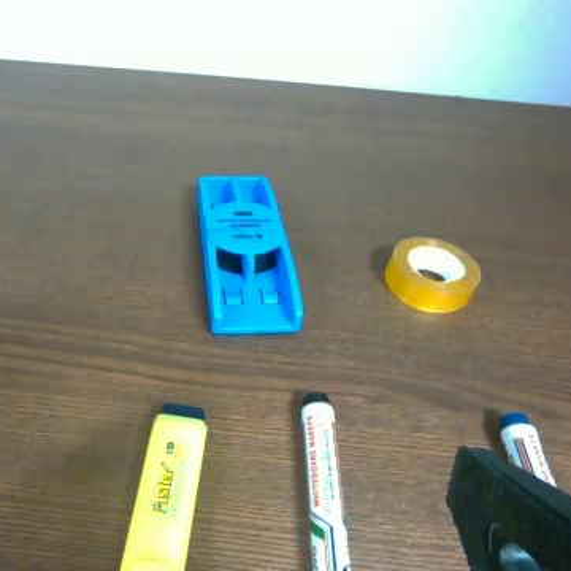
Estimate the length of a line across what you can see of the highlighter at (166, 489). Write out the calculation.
Physical span ≈ 2.6 cm
Edge pixels: (138, 485), (197, 495)
Apparent span = √((197 - 138)² + (495 - 485)²) = 60 px
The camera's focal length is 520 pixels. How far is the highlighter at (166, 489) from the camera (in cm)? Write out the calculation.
Depth = focal length × physical span / apparent span = 520 × 2.6 / 60 = 22.5 cm
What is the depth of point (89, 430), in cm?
25.6
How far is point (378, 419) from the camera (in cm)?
27.0
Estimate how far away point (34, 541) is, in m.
0.216
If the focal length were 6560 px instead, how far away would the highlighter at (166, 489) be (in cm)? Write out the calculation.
Depth = focal length × physical span / apparent span = 6560 × 2.6 / 60 = 284.3 cm
